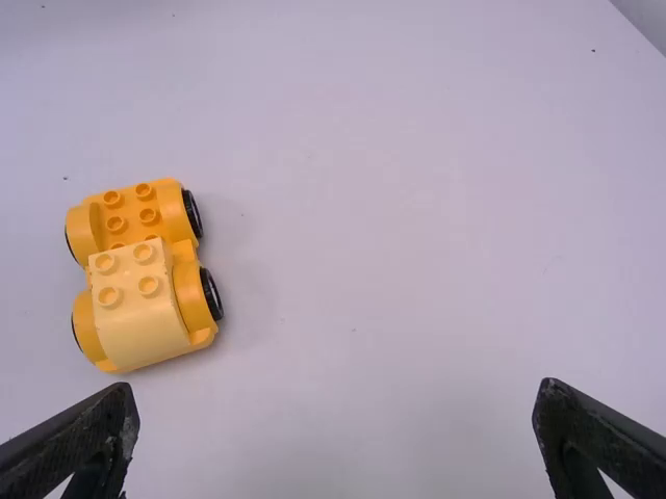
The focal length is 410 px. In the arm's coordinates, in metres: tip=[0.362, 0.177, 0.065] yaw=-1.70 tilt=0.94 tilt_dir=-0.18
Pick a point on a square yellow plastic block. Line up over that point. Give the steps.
Square yellow plastic block: pixel (142, 332)
Spot straight below the gripper: (324, 434)
Error right in the image ≈ -0.077 m
Error up in the image ≈ 0.036 m
Image right, in the arm's axes = (cos(yaw), sin(yaw)) = (cos(-1.70), sin(-1.70)) = (-0.129, -0.992)
Image up, in the arm's axes = (-sin(yaw), cos(yaw)) = (0.992, -0.129)
Move = error right * image right + error up * image up = -0.077 * (-0.129, -0.992) + 0.036 * (0.992, -0.129) = (0.046, 0.072) m
New position = tip + move = (0.362, 0.177) + (0.046, 0.072) = (0.408, 0.249) m
Length of the move = sqrt(0.046^2 + 0.072^2) = 0.085 m
Lined up before the move (within 0.02 m)? 0.085 >= 0.02, so no
